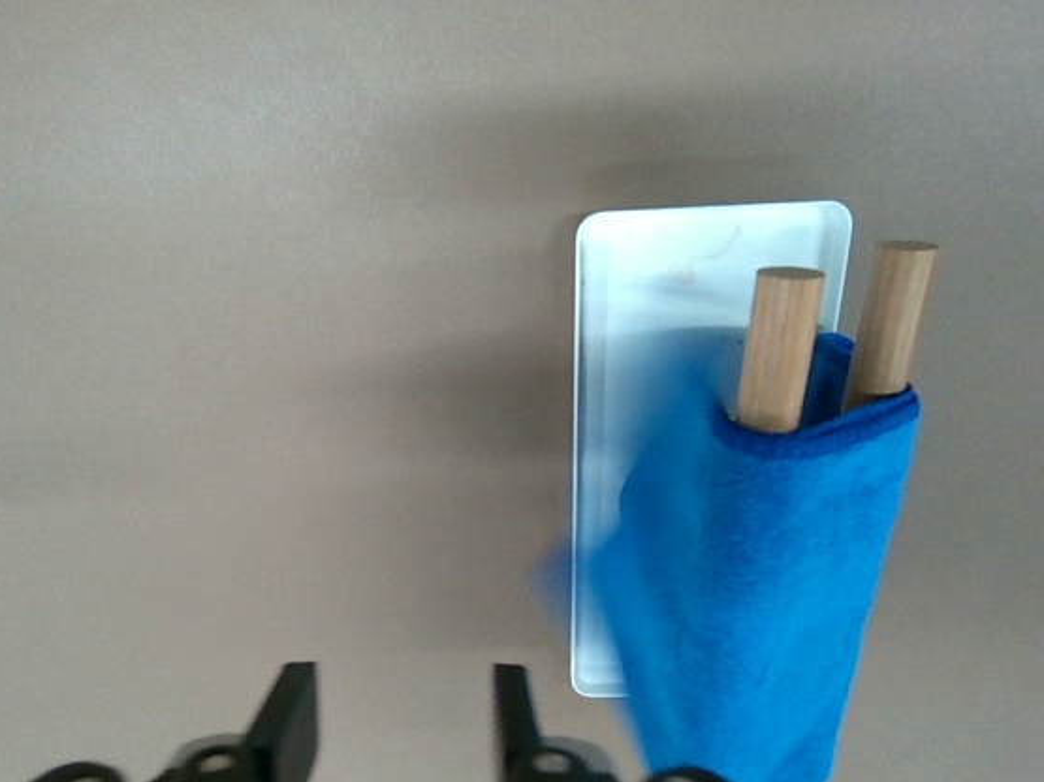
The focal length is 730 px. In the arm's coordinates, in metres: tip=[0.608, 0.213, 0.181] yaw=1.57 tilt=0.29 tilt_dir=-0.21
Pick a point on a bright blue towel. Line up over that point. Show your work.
Bright blue towel: at (736, 572)
Going straight down, the gripper lands at: (448, 449)
Offset right in the image ≈ 0.087 m
Offset up in the image ≈ 0.015 m (as if seen from straight overhead; perspective puts the point's pixel below the landing spot)
Image right, in the arm's axes = (cos(yaw), sin(yaw)) = (cos(1.57), sin(1.57)) = (0.001, 1.000)
Image up, in the arm's axes = (-sin(yaw), cos(yaw)) = (-1.000, 0.001)
Move = offset right · image right + offset up · image up = 0.087 · (0.001, 1.000) + 0.015 · (-1.000, 0.001) = (-0.015, 0.087) m
Goal = tip + move = (0.608, 0.213) + (-0.015, 0.087) = (0.593, 0.300) m
Length of the move = √((-0.015)² + 0.087²) = 0.088 m
Already lined up (within 0.02 m)? 0.088 ≥ 0.02, so no
